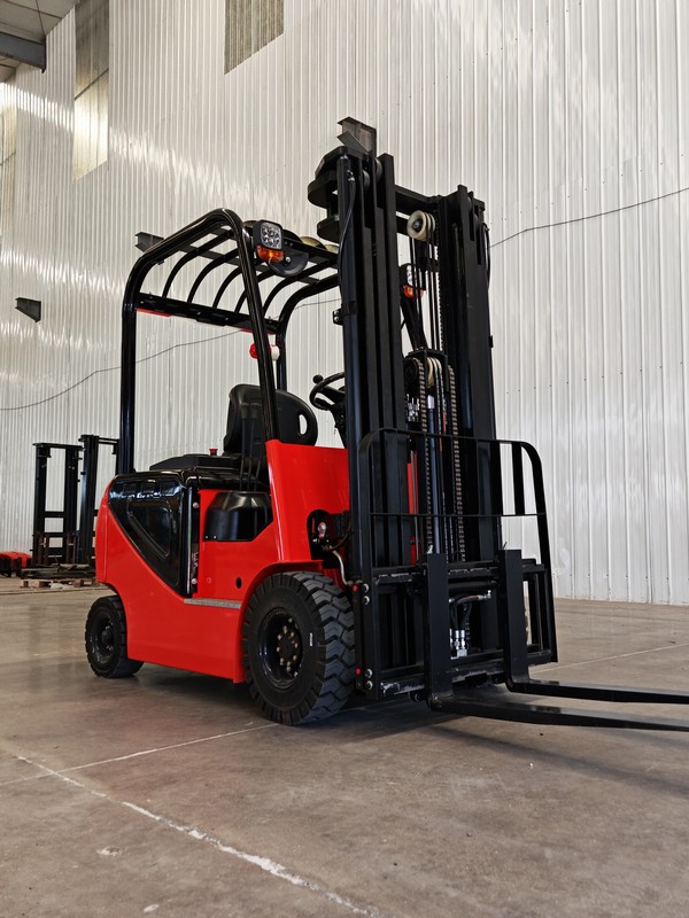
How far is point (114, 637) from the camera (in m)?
4.037
